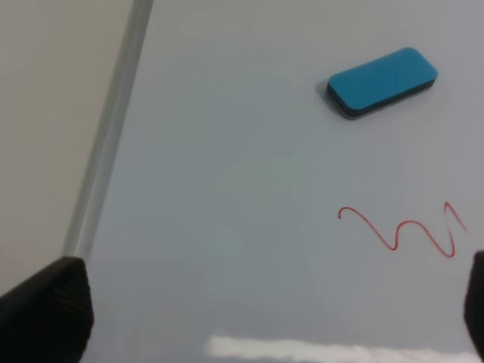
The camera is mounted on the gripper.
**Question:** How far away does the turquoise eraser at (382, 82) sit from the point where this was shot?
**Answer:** Approximately 45.9 centimetres

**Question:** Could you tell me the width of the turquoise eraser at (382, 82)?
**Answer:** Approximately 5.1 centimetres

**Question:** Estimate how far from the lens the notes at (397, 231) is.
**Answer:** Approximately 38.7 centimetres

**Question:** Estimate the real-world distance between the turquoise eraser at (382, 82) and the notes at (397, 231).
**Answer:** Approximately 15.9 centimetres

